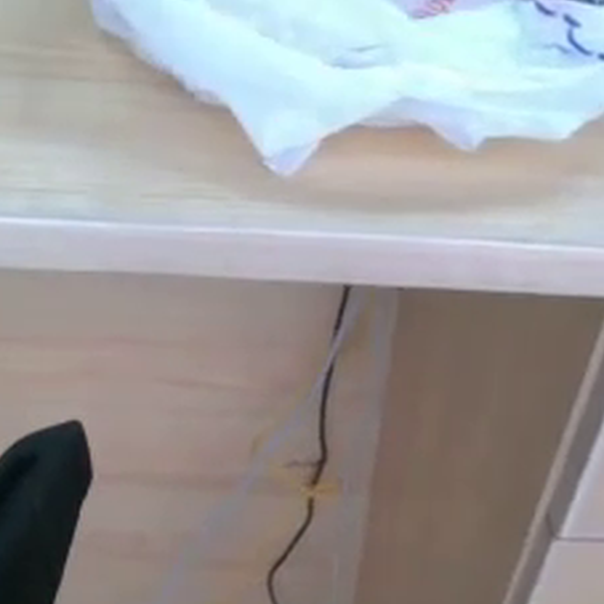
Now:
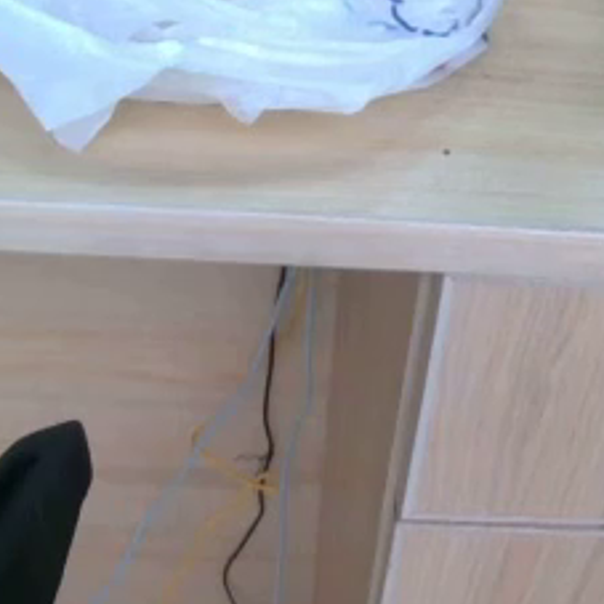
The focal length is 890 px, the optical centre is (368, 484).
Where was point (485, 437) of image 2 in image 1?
out of view
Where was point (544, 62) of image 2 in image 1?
out of view
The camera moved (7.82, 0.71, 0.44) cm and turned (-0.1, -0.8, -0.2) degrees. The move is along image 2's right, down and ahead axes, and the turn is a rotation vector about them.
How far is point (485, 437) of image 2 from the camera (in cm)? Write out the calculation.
Same point in image 1: out of view, so can't triangulate
Depth ~ 35.7 cm
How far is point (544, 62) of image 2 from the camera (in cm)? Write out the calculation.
Same point in image 1: out of view, so can't triangulate
Depth ~ 42.4 cm
